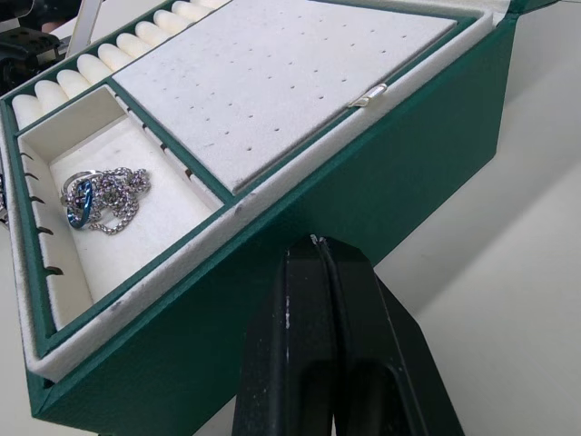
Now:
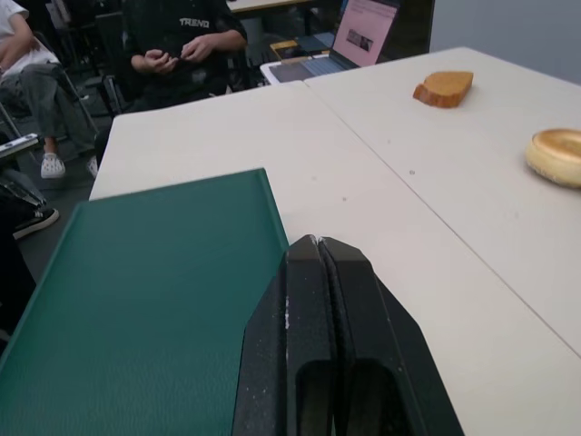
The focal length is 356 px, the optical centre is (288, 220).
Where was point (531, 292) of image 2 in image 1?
out of view
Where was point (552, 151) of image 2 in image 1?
out of view
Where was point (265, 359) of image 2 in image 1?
on the gripper
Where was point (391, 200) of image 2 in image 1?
out of view
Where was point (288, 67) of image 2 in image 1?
out of view
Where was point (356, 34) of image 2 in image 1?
out of view
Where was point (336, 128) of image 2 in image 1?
out of view
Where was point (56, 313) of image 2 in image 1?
out of view
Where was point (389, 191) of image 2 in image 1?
out of view
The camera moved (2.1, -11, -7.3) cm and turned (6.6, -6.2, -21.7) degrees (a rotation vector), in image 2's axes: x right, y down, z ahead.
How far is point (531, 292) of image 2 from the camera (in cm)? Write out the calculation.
In image 1: out of view, so can't triangulate
Depth ≈ 27.7 cm
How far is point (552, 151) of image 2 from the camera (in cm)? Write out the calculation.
In image 1: out of view, so can't triangulate
Depth ≈ 37.9 cm
